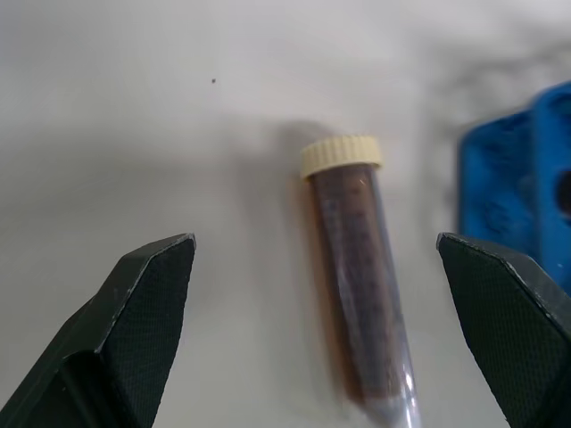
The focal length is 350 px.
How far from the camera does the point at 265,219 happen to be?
0.499 ft

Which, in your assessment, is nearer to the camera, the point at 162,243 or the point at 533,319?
the point at 533,319

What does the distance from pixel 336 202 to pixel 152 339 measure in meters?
0.09

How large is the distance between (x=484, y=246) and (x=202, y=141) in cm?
11.3

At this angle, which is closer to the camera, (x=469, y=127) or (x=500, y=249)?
(x=500, y=249)

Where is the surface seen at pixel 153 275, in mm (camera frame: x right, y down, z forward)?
(-27, 12, 73)

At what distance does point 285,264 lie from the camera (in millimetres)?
151

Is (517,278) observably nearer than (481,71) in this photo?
Yes

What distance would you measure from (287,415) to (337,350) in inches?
1.29

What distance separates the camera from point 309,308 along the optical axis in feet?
0.50

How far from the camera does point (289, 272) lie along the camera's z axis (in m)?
0.15

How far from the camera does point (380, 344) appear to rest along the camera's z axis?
0.14m

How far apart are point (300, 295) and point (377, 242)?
0.04 m

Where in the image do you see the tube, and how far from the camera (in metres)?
[358,268], 0.142 metres

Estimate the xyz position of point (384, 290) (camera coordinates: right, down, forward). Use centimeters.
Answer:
(4.0, 3.0, 14.2)

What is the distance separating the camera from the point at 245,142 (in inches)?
6.15

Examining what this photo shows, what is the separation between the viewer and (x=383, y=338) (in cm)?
13.8

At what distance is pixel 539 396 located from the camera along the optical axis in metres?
0.06
